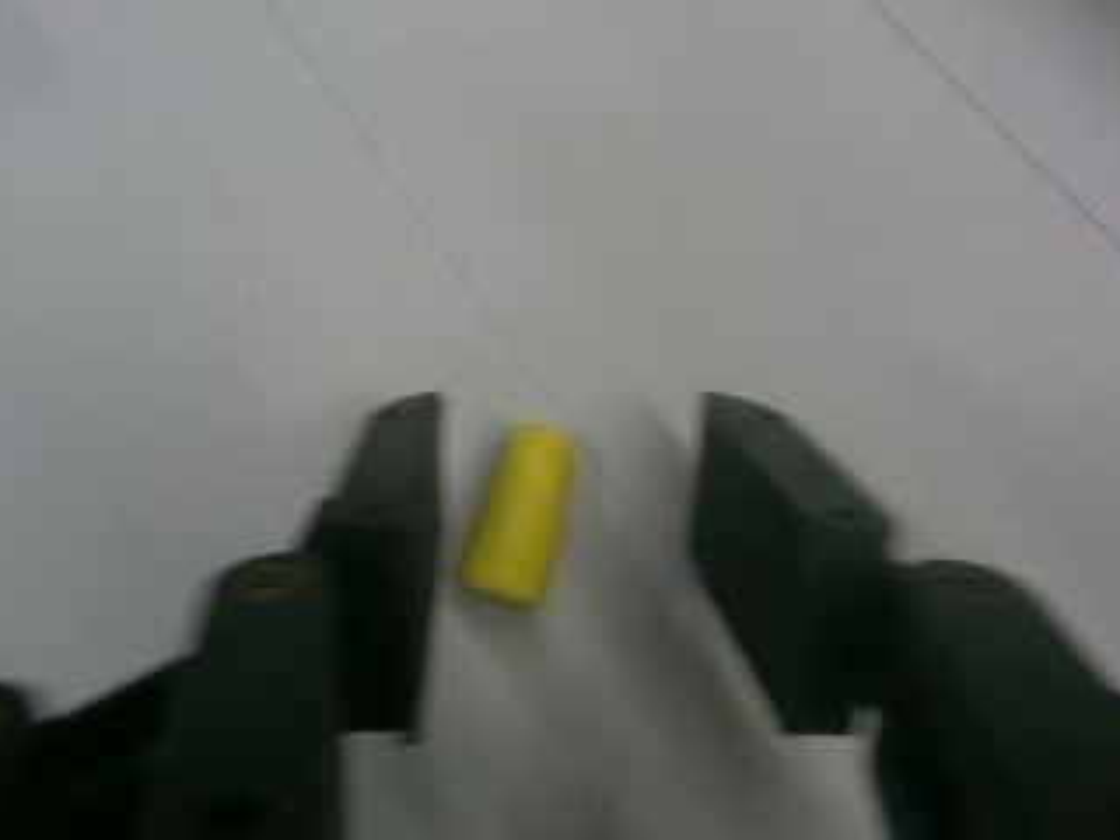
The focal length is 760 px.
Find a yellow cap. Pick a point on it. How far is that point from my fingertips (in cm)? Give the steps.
Where the fingertips would meet: at (562, 463), depth: about 11.2 cm
Yellow cap: at (519, 516), depth: about 10.0 cm
Ahead = object depth - fingertip depth = 10.0 - 11.2 = -1.2 cm
Right of the fingertips: about -0.7 cm
Down from the fingertips: about 0.6 cm
Total distance = sqrt(ahead^2 + right^2 + down^2) = sqrt((-1.2)^2 + (-0.7)^2 + 0.6^2) = 1.5 cm
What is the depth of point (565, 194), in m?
0.127
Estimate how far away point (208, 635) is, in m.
0.060
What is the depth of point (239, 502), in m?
0.113
